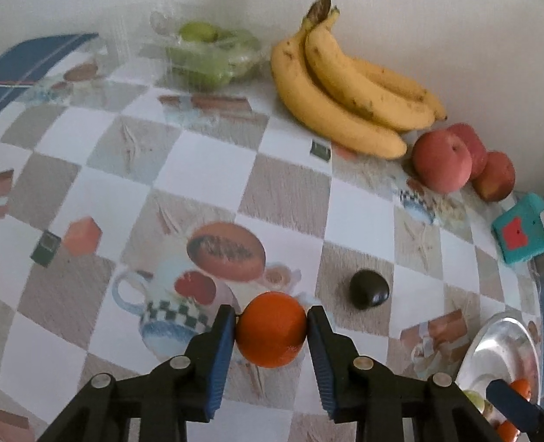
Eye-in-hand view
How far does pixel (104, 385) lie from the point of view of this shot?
Looks like 5.6 cm.
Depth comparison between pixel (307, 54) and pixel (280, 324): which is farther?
It's pixel (307, 54).
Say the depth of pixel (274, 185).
Roughly 21.0 cm from the viewpoint.
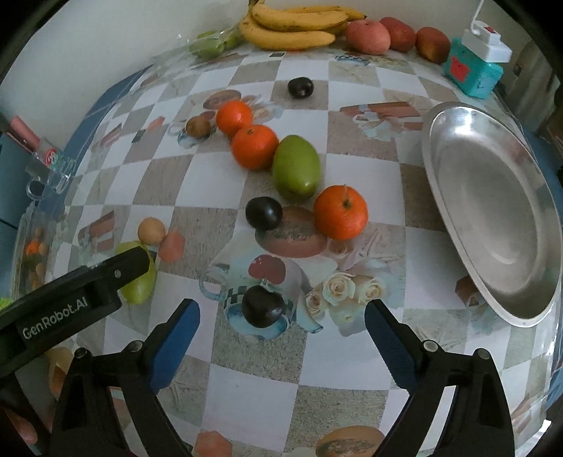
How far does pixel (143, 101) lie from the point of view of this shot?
Looks like 26.9 cm.
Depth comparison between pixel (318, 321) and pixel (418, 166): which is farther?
It's pixel (418, 166).
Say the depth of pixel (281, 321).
Roughly 14.1 cm from the viewpoint.
